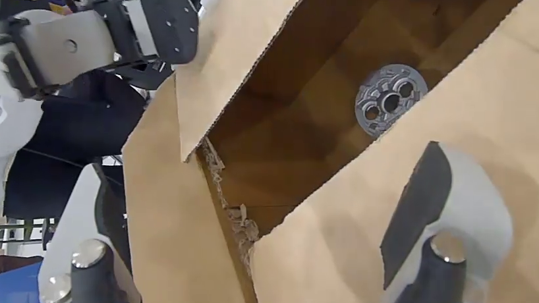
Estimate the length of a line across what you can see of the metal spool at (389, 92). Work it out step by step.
True size ≈ 6.1 cm
Opposite edges: (358, 121), (414, 69)
Size in the image = √((414 - 358)² + (121 - 69)²) = 76 px
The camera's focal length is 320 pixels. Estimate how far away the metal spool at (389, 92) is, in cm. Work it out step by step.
Distance from the camera = focal length × true size / size in the image = 320 × 6.1 / 76 = 25.7 cm
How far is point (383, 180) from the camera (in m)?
0.139
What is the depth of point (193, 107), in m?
0.244
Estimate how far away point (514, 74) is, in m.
0.103
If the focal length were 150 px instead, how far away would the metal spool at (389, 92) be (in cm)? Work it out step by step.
Distance from the camera = focal length × true size / size in the image = 150 × 6.1 / 76 = 12.0 cm
